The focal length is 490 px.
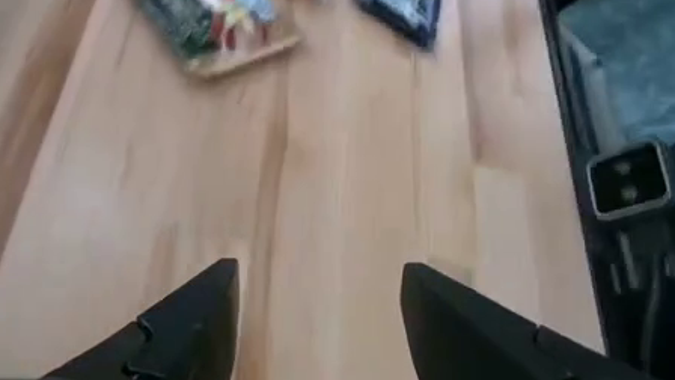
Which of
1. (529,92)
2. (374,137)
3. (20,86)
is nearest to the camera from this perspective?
(20,86)

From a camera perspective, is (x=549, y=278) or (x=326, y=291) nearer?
(x=326, y=291)

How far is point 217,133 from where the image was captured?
213 millimetres

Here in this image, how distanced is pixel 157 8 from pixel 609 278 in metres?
0.306

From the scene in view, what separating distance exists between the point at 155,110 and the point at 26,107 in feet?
0.161

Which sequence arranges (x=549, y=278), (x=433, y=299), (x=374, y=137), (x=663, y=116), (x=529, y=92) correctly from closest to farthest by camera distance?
(x=433, y=299) → (x=374, y=137) → (x=549, y=278) → (x=529, y=92) → (x=663, y=116)

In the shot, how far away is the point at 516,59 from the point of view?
372 mm

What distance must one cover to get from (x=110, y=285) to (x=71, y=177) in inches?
1.72

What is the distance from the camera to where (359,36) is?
0.289m

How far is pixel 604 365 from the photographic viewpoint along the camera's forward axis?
67 mm

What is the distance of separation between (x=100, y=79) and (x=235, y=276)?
14.0 cm

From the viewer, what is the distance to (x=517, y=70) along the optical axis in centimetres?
36.8

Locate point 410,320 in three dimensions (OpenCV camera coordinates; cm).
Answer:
(1.5, 2.7, 10.3)

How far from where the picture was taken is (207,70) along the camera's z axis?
21.9 centimetres

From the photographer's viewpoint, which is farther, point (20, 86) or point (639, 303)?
point (639, 303)

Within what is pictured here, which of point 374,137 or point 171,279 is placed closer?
point 171,279

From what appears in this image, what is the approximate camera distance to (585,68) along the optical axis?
2.475 meters

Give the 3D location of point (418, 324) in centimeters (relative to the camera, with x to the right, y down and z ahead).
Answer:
(1.6, 2.7, 9.9)

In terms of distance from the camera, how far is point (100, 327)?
0.520ft

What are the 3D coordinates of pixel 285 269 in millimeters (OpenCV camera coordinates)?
(-23, 34, 206)

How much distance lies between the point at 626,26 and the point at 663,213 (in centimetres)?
245.1

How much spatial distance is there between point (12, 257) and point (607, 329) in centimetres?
31.6

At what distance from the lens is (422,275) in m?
0.101
